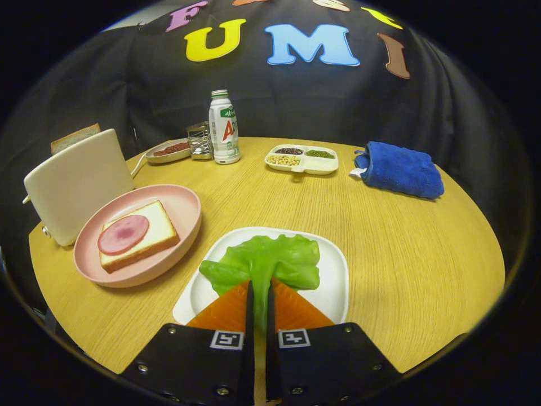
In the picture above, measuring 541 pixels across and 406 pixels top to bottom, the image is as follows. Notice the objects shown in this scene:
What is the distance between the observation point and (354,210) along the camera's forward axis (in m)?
0.265

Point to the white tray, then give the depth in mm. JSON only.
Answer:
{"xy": [335, 270], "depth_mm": 168}

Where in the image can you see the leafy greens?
(265, 260)

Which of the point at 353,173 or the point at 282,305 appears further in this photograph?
the point at 353,173

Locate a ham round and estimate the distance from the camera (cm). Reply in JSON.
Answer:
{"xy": [123, 234], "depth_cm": 18.0}

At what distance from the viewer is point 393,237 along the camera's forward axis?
213 mm

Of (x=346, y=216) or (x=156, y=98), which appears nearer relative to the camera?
(x=346, y=216)

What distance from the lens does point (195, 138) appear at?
1.468 feet

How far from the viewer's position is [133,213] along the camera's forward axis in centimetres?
22.0

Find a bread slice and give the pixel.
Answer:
[75, 137]

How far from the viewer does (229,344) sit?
0.055 m

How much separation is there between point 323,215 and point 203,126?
0.383 m

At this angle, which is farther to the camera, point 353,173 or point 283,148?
point 283,148

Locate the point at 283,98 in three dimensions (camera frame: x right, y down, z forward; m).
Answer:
(0.055, -0.469, 0.617)

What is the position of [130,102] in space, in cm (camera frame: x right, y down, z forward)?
(-80.8, -69.7, 68.2)

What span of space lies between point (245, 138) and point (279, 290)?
0.635m

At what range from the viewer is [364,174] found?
33.3cm

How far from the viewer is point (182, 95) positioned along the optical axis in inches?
25.91

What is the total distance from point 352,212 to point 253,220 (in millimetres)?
148

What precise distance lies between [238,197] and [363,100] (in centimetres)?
65.8

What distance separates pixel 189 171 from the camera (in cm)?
41.3
